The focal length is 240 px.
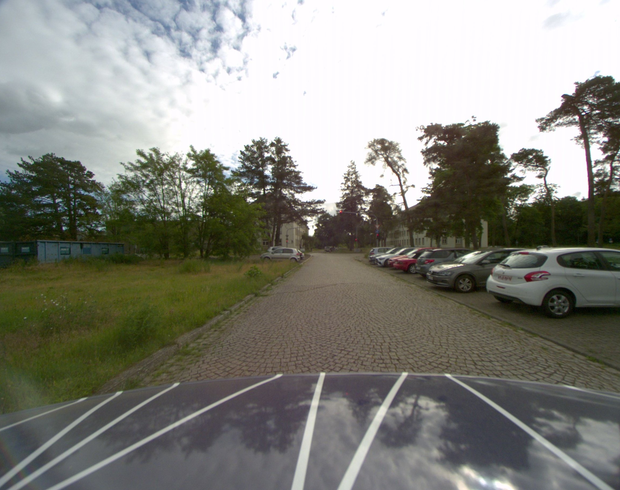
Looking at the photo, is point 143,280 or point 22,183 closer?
point 143,280

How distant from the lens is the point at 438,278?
8.47 metres

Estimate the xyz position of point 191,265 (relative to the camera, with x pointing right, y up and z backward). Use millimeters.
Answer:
(-6634, -1193, -14170)

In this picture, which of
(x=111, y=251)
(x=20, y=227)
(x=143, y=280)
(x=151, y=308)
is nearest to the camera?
(x=151, y=308)

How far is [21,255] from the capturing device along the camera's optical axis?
15.3 m

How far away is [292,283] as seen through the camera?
1125 centimetres

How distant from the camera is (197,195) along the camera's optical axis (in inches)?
970

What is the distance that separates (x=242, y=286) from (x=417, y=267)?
8.24m

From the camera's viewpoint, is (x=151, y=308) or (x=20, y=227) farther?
(x=20, y=227)

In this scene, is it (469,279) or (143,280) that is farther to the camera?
(143,280)

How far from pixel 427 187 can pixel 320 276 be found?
136 feet

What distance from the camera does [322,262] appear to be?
24.9m

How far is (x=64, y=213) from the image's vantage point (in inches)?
1682

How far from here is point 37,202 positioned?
43.2 m

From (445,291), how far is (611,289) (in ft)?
13.6

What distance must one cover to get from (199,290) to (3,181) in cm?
5721

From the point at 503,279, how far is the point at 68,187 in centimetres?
7386

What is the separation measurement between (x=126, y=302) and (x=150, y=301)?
24.1 inches

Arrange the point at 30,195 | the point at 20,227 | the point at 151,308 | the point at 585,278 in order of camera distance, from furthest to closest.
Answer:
the point at 30,195, the point at 20,227, the point at 151,308, the point at 585,278

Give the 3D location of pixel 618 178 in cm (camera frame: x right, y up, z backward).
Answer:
(5177, 1114, -3804)

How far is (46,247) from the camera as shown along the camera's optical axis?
15.8 metres

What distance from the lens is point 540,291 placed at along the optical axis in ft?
15.9

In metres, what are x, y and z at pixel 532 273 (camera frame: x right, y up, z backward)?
(4.92, -0.62, -5.08)
